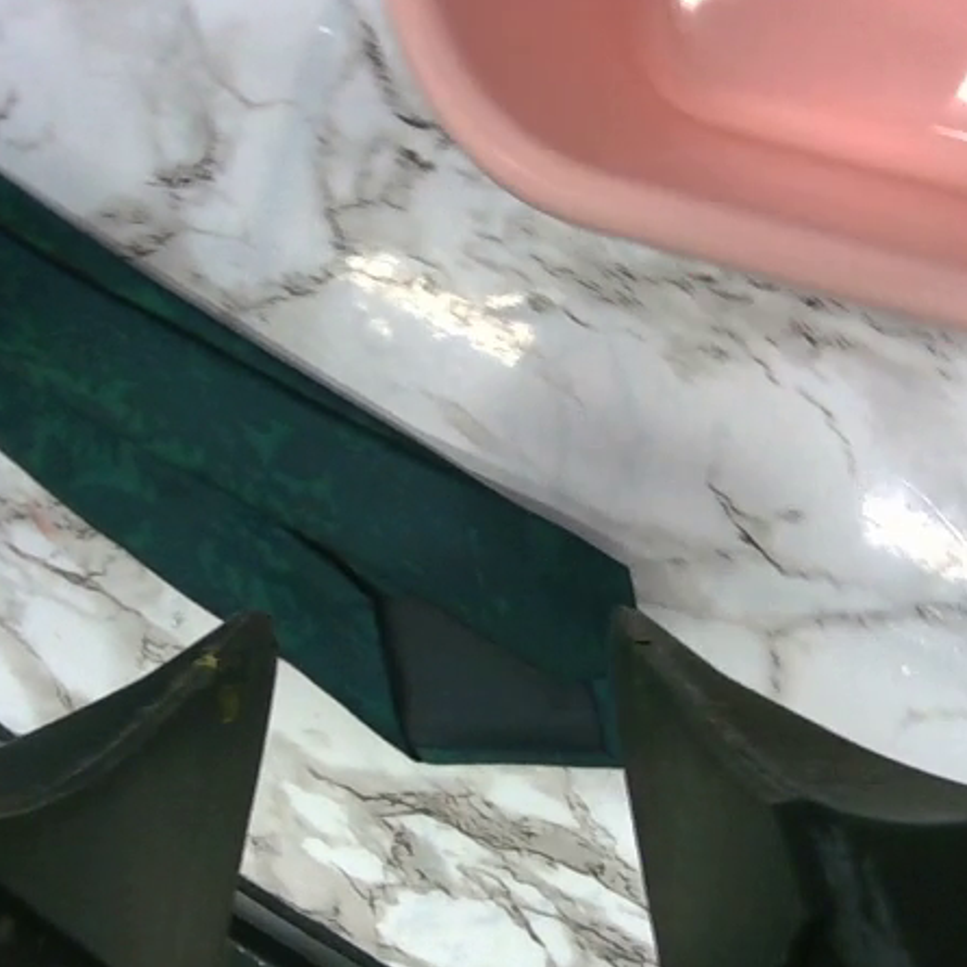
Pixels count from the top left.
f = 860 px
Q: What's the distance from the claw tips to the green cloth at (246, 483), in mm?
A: 77 millimeters
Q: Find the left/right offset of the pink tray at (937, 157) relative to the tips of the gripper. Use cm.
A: right: 8.3 centimeters
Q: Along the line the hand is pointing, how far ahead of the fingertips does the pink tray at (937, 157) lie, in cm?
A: 5.3 centimeters
